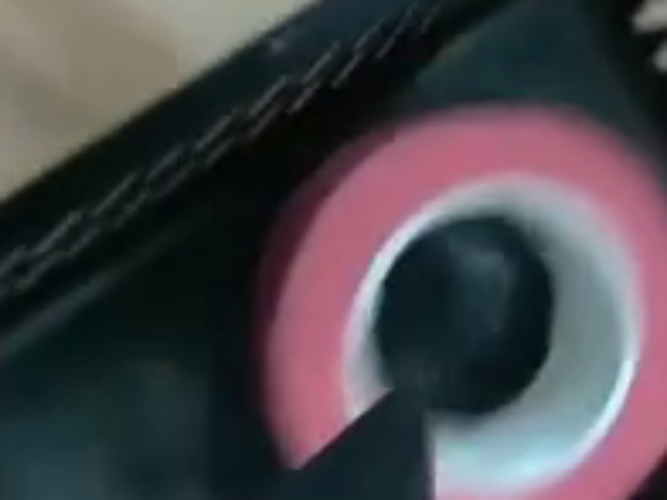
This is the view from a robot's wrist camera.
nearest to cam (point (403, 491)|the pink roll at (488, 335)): Point (403, 491).
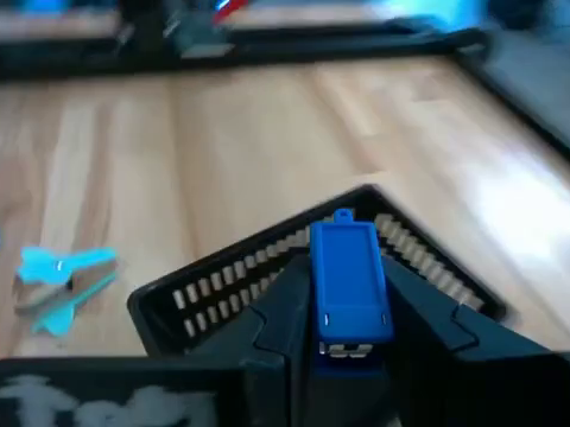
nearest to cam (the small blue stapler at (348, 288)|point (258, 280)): The small blue stapler at (348, 288).
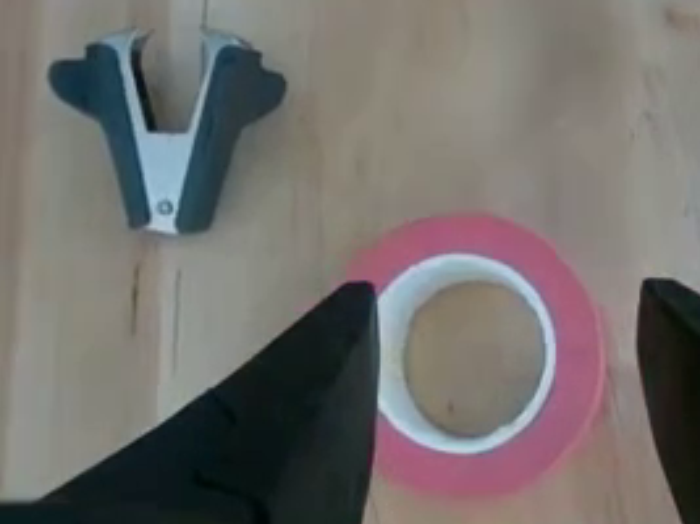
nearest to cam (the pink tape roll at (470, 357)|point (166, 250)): The pink tape roll at (470, 357).
